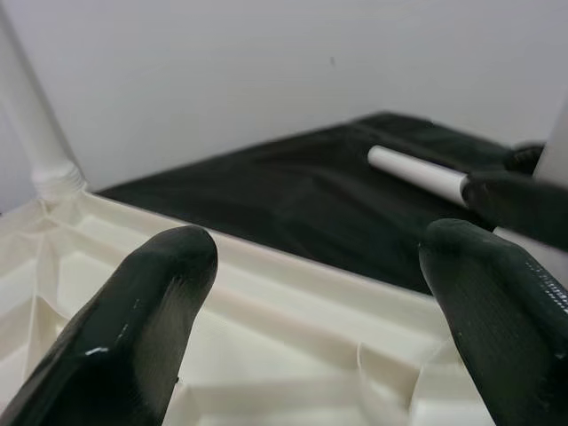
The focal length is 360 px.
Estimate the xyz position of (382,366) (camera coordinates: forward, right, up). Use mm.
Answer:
(206, 56, -89)

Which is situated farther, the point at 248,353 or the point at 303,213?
the point at 303,213

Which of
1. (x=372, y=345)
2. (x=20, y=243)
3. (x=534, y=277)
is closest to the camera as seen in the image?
(x=534, y=277)

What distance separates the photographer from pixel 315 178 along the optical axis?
1.539 ft

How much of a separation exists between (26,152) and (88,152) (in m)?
0.061

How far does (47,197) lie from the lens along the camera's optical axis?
0.366 m

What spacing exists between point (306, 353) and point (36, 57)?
38.3 centimetres

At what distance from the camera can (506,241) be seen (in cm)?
7.7

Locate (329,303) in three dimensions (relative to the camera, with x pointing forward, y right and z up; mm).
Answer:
(262, 32, -67)

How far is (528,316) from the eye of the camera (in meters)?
0.060

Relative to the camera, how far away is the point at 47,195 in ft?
1.204

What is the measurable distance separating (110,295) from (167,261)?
0.043 feet

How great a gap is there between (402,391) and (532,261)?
0.512 ft

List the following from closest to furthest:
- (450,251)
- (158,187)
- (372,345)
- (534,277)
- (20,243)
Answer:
(534,277) < (450,251) < (372,345) < (20,243) < (158,187)

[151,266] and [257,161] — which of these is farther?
[257,161]

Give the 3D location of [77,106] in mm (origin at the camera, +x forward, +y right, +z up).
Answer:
(399, -227, 114)

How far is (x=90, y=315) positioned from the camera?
0.197 feet

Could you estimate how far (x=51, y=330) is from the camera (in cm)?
26.0

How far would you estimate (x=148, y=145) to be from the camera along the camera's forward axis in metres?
0.451

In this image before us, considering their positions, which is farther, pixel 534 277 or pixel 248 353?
pixel 248 353

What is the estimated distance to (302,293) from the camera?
0.891ft

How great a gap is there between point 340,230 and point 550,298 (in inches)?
11.92

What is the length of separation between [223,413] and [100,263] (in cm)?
19.0
